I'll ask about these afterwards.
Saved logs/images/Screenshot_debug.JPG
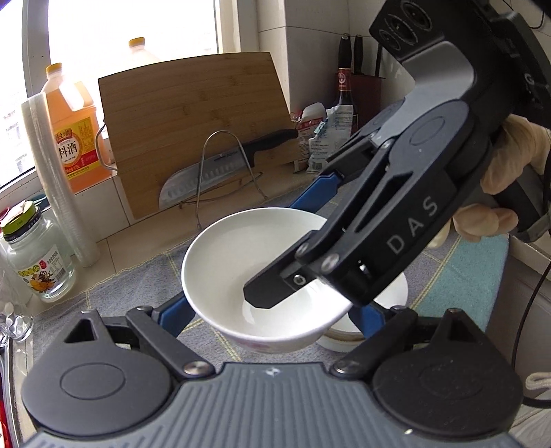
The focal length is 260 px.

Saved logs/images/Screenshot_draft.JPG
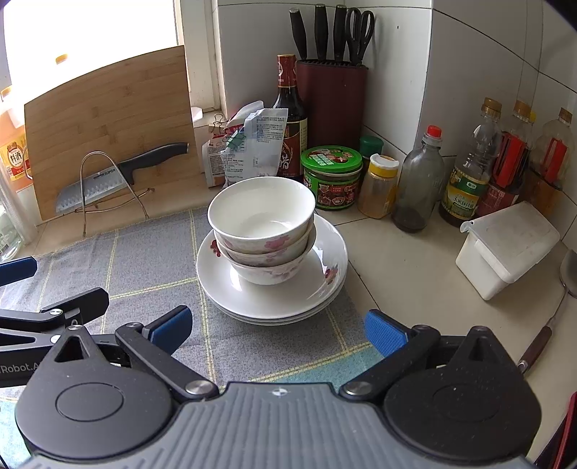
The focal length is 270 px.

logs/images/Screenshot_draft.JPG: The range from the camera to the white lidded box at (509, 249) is 26.5 cm.
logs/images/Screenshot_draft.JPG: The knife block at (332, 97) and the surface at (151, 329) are 44.9 cm apart.
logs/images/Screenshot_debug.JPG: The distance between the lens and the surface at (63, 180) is 28.8 cm.
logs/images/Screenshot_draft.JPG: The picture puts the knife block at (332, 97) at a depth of 40.6 cm.
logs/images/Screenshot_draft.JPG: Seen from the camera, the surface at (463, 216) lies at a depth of 38.6 cm.
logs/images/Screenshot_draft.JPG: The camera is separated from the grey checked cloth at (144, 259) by 37.4 cm.
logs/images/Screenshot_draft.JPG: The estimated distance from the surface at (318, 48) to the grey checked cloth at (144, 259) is 47.8 cm.
